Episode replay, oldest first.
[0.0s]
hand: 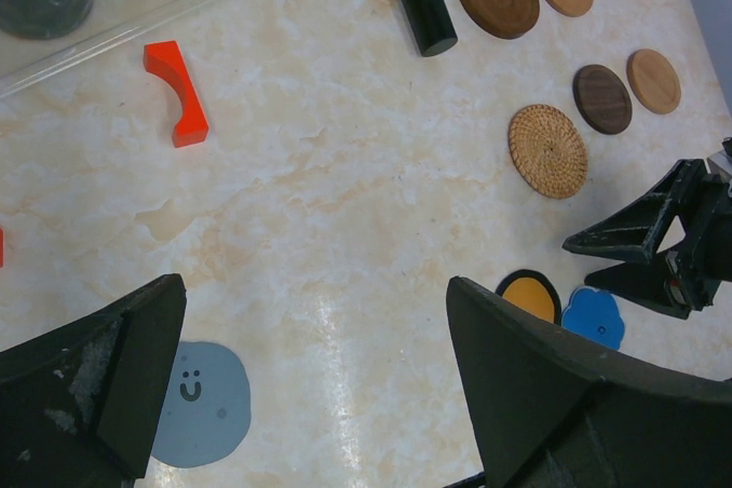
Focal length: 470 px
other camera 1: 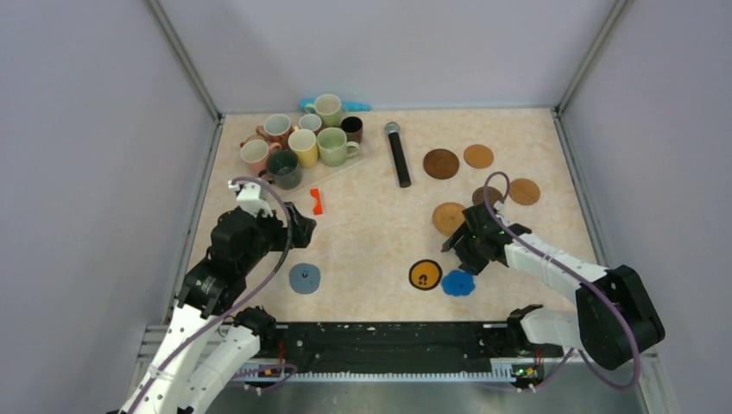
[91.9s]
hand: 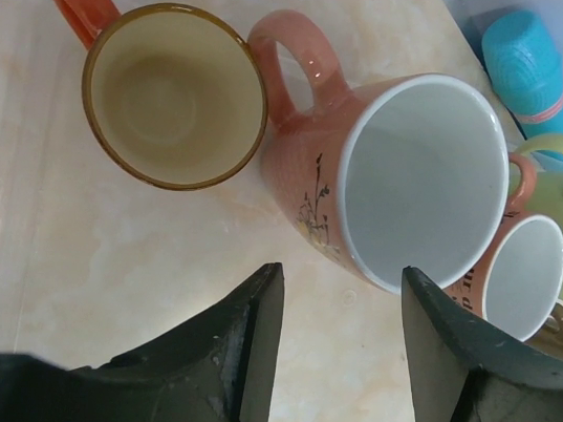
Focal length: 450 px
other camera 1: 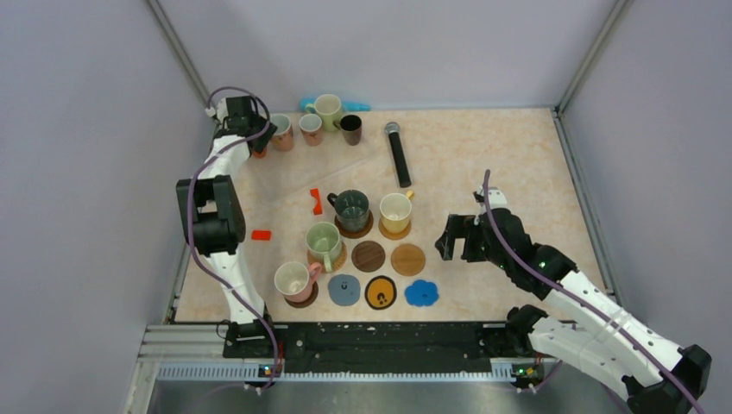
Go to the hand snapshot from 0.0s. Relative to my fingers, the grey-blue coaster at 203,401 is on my left.
